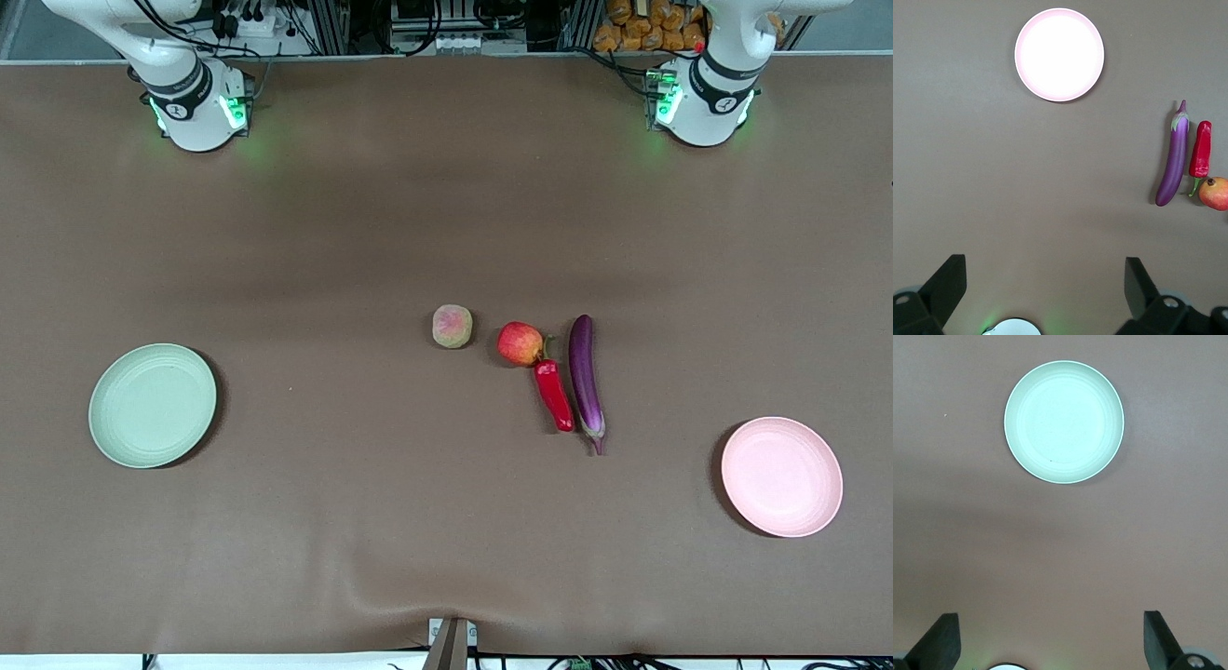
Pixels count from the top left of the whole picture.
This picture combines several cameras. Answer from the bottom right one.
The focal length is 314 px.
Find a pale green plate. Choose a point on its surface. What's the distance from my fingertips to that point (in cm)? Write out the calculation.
Where the fingertips would meet: pixel (1052, 617), depth ≈ 16.4 cm
Pale green plate: pixel (1064, 422), depth ≈ 60.4 cm
Ahead = object depth − fingertip depth = 60.4 − 16.4 = 44.0 cm
Right of the fingertips ≈ -0.5 cm
Down from the fingertips ≈ -21.7 cm
Distance = √(ahead² + right² + down²) = √(44.0² + (-0.5)² + (-21.7)²) = 49.1 cm
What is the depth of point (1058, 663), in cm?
70.6
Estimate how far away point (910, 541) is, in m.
0.66
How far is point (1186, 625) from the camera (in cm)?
68.1
